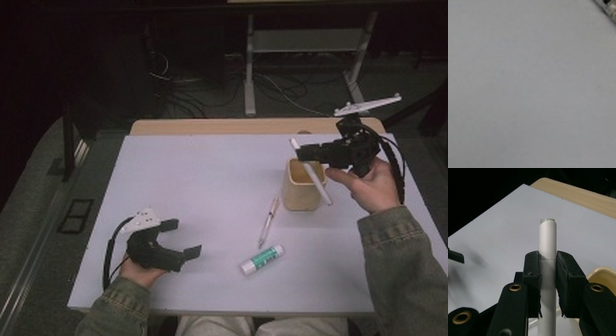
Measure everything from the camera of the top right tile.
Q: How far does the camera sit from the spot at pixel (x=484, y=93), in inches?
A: About 7.9 in from the camera.
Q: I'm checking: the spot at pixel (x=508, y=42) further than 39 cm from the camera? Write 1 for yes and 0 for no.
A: 0
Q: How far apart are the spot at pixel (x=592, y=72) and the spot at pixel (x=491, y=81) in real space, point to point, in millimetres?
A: I'd say 65 mm.
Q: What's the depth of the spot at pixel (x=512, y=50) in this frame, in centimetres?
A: 23.1 cm from the camera.
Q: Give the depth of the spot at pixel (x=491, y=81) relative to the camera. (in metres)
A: Estimated at 0.208 m.
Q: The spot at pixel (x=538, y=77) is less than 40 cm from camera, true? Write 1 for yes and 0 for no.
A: 1
